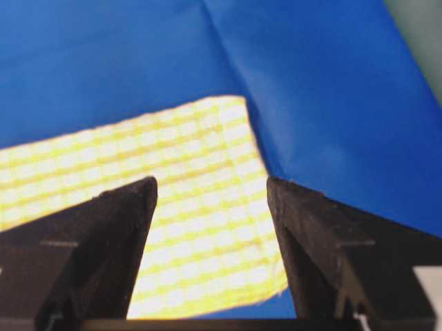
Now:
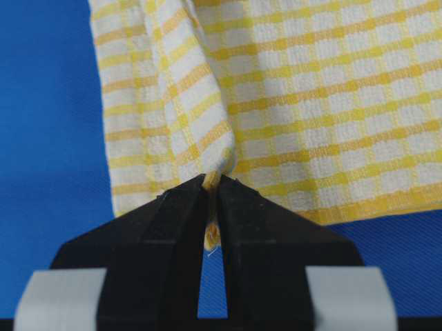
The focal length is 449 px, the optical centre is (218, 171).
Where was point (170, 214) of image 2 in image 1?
on the gripper
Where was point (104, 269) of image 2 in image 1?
on the gripper
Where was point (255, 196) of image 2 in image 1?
on the gripper
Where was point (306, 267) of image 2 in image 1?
on the gripper
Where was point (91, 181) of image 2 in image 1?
out of view
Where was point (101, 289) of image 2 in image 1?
on the gripper
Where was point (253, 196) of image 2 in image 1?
on the gripper
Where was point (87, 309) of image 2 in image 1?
on the gripper
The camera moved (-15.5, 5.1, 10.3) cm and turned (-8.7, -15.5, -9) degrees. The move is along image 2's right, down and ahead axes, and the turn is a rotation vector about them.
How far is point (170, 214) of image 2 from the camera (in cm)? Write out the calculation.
In image 1: it moves with the camera, so can't triangulate
Depth ≈ 10.6 cm
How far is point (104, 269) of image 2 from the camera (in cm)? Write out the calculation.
In image 1: it moves with the camera, so can't triangulate
Depth ≈ 7.9 cm
